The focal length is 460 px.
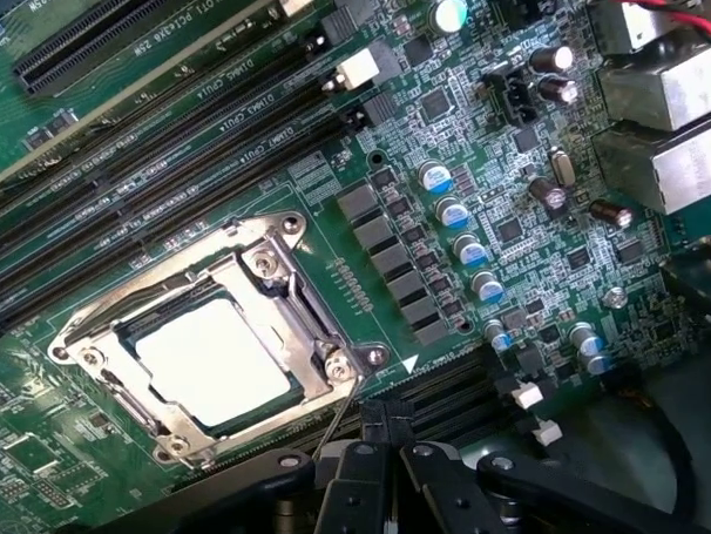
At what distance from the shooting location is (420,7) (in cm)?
12.1

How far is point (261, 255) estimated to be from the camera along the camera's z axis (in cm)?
14.0

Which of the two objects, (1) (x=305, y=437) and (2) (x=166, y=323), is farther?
(1) (x=305, y=437)

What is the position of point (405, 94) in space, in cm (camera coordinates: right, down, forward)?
(1.4, -4.8, 12.9)

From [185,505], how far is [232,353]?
0.233 feet

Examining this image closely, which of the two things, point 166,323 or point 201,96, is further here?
point 166,323

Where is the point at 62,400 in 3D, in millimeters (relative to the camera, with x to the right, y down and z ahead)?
(-109, 50, 167)

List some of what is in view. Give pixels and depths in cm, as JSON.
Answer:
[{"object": "green motherboard", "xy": [445, 167], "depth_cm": 13.4}, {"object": "cpu", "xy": [216, 364], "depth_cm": 15.3}]

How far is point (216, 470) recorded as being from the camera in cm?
18.4

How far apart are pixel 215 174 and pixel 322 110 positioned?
1.42 inches

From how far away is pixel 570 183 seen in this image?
139 mm

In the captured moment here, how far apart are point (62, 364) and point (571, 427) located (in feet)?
0.62

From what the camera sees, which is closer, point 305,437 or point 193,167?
point 193,167

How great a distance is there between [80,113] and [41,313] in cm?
7.0

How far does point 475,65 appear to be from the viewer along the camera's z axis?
0.13 metres

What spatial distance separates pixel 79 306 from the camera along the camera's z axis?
0.496 ft

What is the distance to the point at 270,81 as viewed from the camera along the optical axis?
0.12 metres

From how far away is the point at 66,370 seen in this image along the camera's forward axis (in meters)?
0.16
